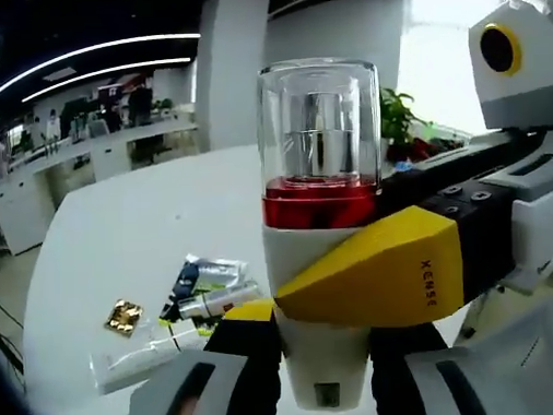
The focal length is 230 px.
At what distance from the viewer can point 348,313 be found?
0.166 ft

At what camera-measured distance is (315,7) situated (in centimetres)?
221.1

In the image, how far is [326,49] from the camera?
233.1cm

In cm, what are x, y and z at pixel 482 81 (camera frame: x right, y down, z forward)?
(10.9, -7.0, 7.4)

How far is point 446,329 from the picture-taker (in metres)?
0.235

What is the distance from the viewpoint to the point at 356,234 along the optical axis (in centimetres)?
6.2

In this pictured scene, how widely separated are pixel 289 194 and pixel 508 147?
10.9 cm

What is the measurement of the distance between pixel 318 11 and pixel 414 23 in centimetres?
136.8

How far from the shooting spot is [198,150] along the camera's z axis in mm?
2946

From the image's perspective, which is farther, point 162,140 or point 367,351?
point 162,140

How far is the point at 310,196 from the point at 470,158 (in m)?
0.082

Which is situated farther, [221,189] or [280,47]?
[280,47]

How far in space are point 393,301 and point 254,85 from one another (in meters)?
3.036

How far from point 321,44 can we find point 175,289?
9.977 ft

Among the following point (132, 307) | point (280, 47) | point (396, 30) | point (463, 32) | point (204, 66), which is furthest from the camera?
point (280, 47)

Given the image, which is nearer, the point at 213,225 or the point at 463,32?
the point at 213,225

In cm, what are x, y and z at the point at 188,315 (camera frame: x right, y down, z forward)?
(-12.6, 14.5, 27.8)

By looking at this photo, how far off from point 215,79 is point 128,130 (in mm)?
1335

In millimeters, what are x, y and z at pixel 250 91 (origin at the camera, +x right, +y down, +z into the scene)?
(-370, -1449, 2652)

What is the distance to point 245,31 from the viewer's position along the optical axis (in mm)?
2150

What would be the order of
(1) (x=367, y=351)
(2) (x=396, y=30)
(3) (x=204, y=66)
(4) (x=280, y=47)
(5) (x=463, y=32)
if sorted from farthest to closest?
(4) (x=280, y=47) > (3) (x=204, y=66) > (2) (x=396, y=30) > (5) (x=463, y=32) > (1) (x=367, y=351)

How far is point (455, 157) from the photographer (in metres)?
0.083

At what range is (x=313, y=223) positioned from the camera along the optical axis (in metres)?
0.066
